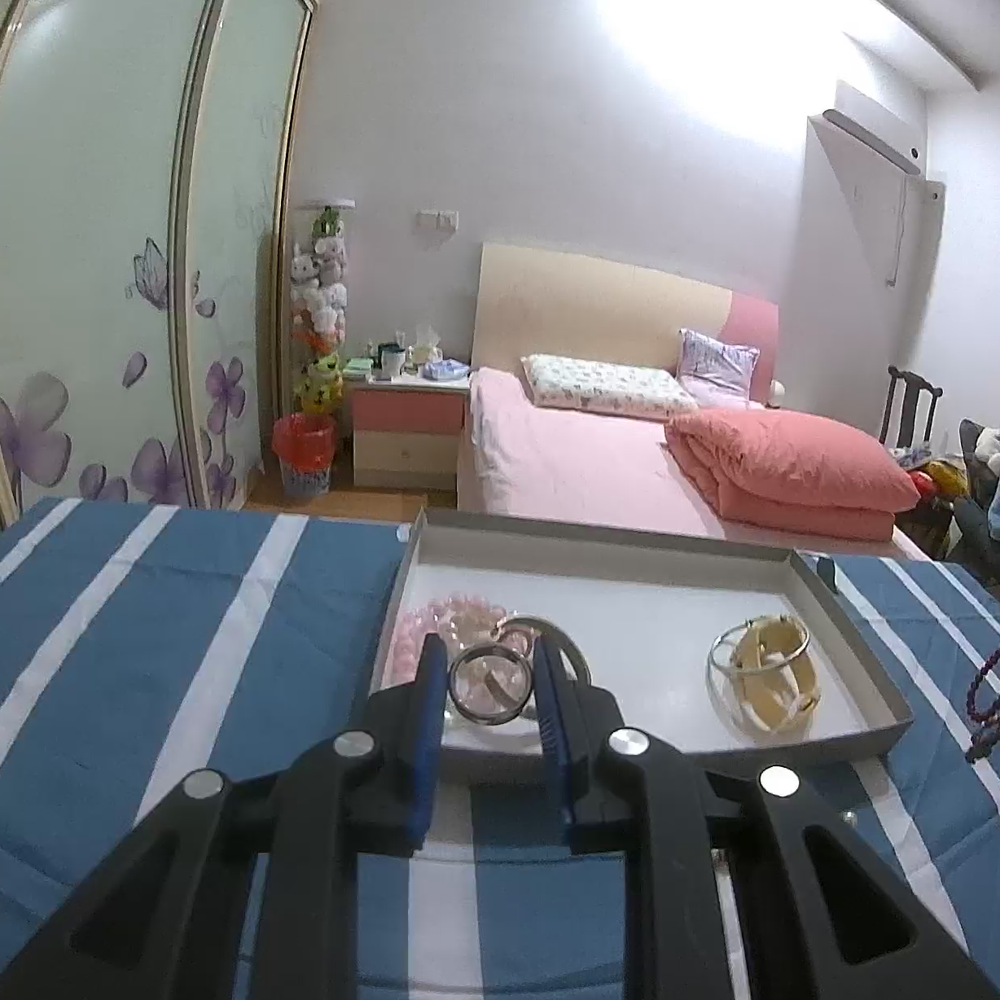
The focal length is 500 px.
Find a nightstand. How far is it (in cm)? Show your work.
Location: (409, 423)
Edges: (405, 489), (407, 375)
Apparent size = sqrt((407 - 405)^2 + (489 - 375)^2) = 114 px
True size ≈ 46.6 cm
Depth = focal length * true size / apparent size = 500 * 46.6 / 114 = 204.4 cm
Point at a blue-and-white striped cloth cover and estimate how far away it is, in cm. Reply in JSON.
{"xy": [115, 651], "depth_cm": 24.4}
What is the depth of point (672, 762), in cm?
7.2
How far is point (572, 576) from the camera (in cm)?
37.7
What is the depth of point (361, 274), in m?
1.918
